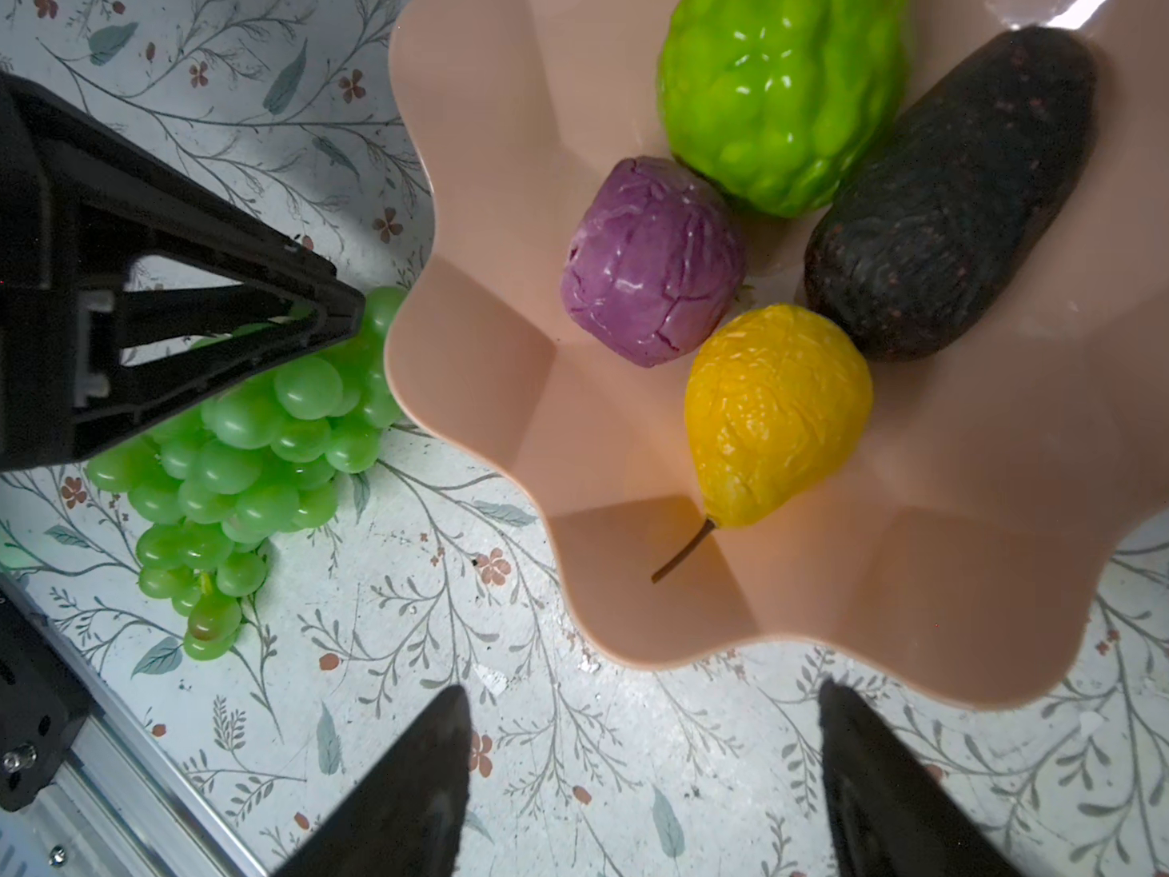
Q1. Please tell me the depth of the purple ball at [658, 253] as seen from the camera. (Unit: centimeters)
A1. 14.4cm

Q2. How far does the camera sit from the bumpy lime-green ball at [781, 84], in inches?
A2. 5.1in

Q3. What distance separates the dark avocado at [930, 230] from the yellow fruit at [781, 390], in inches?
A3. 2.1in

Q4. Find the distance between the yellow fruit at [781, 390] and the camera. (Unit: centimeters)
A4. 13.9cm

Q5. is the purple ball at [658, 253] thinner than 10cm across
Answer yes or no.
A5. yes

